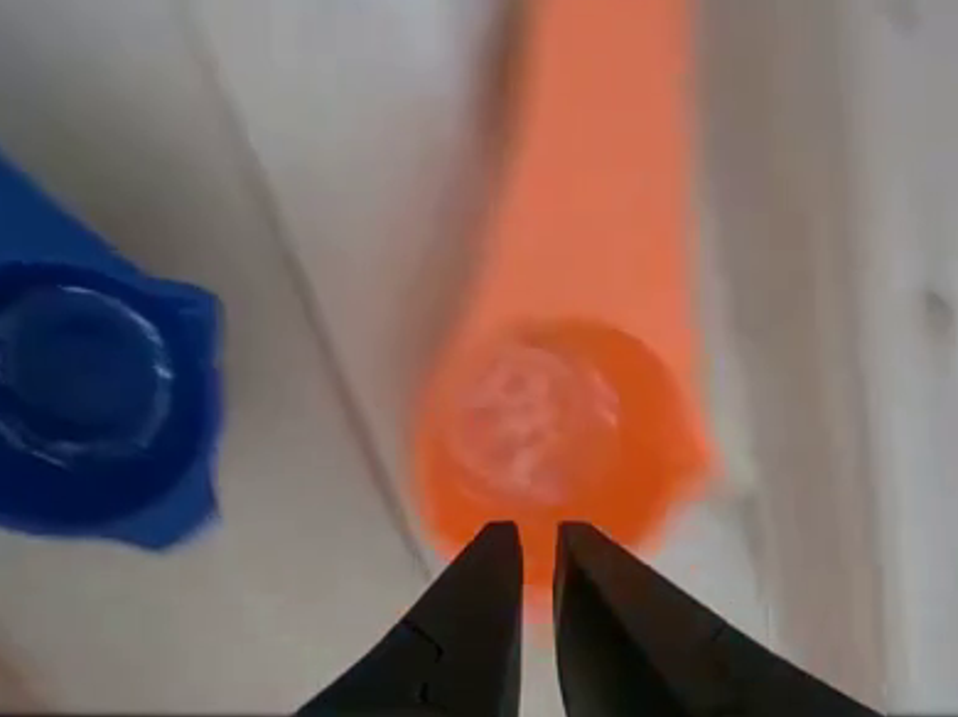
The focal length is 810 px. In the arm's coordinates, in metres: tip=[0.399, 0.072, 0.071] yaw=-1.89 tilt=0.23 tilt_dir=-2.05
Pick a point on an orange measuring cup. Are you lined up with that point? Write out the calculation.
Orange measuring cup: pixel (561, 428)
Going straight down, the gripper lands at: (451, 403)
Error right in the picture ≈ 0.023 m
Error up in the picture ≈ -0.006 m
Picture right, in the arm's axes = (cos(yaw), sin(yaw)) = (cos(-1.89), sin(-1.89)) = (-0.314, -0.949)
Picture up, in the arm's axes = (-sin(yaw), cos(yaw)) = (0.949, -0.314)
Move = error right × picture right + error up × picture up = 0.023 × (-0.314, -0.949) + (-0.006) × (0.949, -0.314) = (-0.013, -0.020) m
New position = tip + move = (0.399, 0.072) + (-0.013, -0.020) = (0.386, 0.052) m
Distance to move = √((-0.013)² + (-0.020)²) = 0.024 m
Lined up (within 0.02 m)? 0.024 ≥ 0.02, so no
